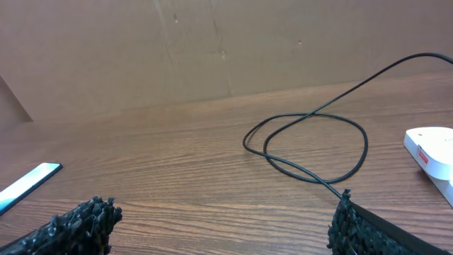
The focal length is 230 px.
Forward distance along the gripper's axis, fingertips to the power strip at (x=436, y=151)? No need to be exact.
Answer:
I'd say 15 cm.
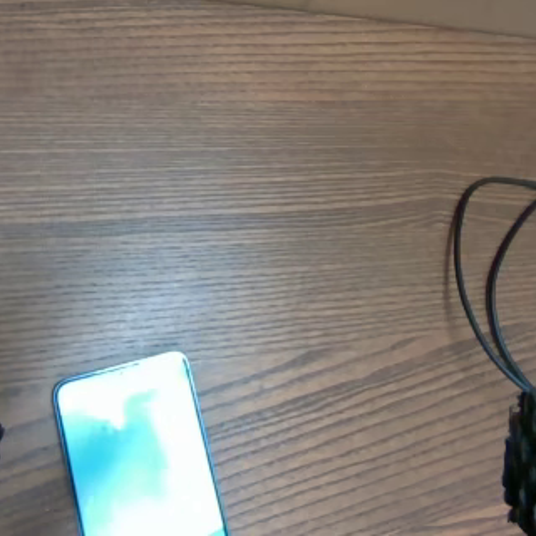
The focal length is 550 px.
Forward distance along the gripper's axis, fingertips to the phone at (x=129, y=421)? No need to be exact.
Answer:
I'd say 15 cm.
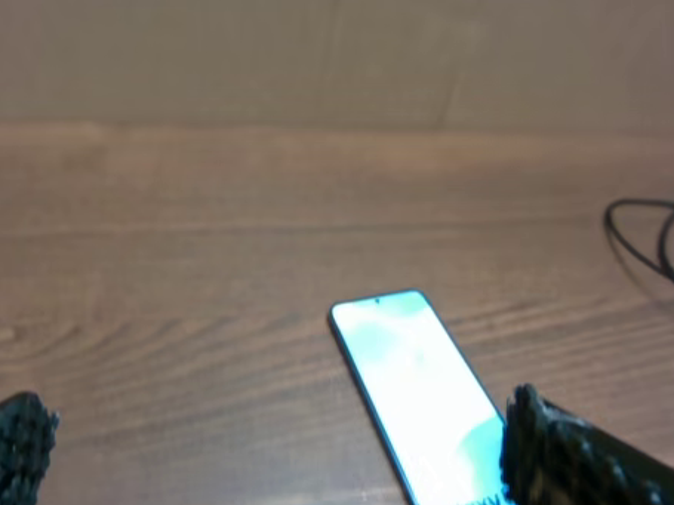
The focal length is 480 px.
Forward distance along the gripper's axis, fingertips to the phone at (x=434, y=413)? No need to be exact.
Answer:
I'd say 14 cm.
